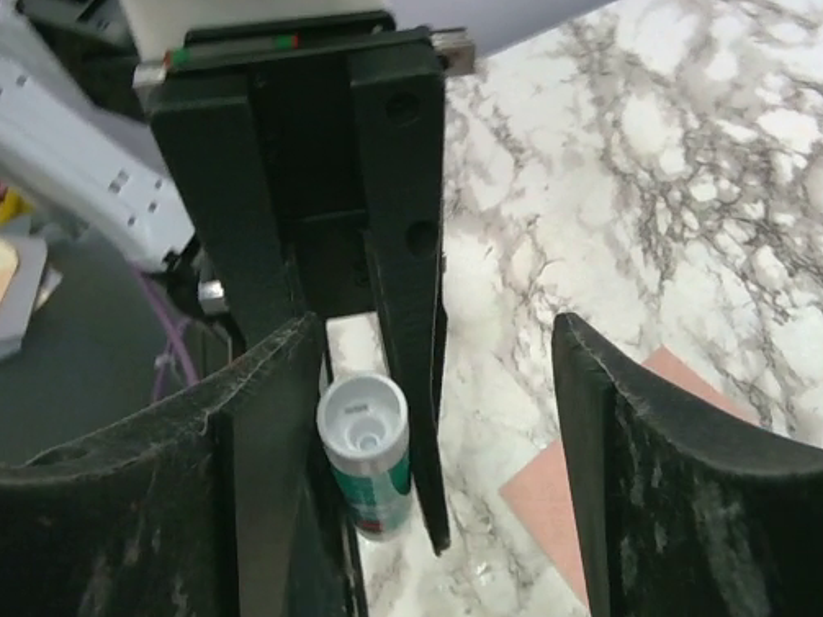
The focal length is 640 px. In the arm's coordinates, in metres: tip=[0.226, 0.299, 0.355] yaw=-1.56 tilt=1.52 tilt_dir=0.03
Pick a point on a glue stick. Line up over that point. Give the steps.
Glue stick: at (362, 411)
Spot straight below the gripper: (605, 582)
Offset right in the picture ≈ -0.015 m
Offset up in the picture ≈ -0.020 m (as if seen from straight overhead; perspective puts the point's pixel above the landing spot)
Picture right, in the arm's axes = (cos(yaw), sin(yaw)) = (cos(-1.56), sin(-1.56)) = (0.011, -1.000)
Picture up, in the arm's axes = (-sin(yaw), cos(yaw)) = (1.000, 0.011)
Move = offset right × picture right + offset up × picture up = -0.015 × (0.011, -1.000) + (-0.020) × (1.000, 0.011) = (-0.020, 0.015) m
Goal = tip + move = (0.226, 0.299) + (-0.020, 0.015) = (0.206, 0.314) m
Length of the move = √((-0.020)² + 0.015²) = 0.025 m
Lined up before moving (within 0.02 m)? 0.025 ≥ 0.02, so no
